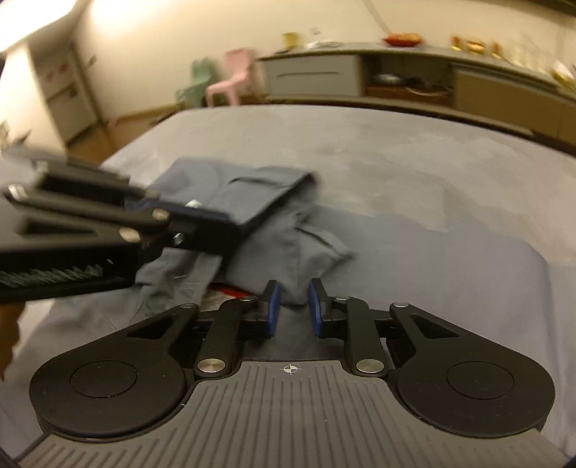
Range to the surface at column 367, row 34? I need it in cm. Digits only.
123.8
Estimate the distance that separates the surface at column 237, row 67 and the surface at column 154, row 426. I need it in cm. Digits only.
226.1
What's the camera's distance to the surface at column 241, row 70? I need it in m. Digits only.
1.828
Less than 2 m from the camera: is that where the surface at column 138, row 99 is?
No.
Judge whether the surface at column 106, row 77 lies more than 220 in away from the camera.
No.
